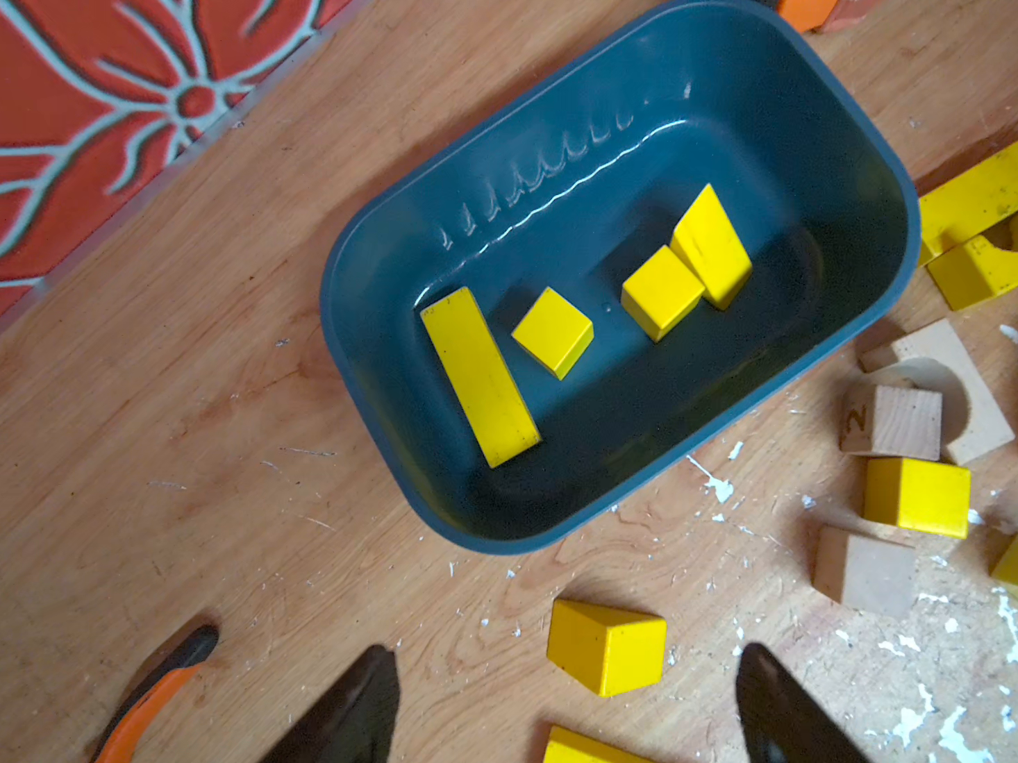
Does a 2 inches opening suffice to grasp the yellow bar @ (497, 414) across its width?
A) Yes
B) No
A
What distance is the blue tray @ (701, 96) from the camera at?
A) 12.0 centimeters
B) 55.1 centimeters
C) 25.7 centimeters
C
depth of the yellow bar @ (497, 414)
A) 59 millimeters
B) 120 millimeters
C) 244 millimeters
C
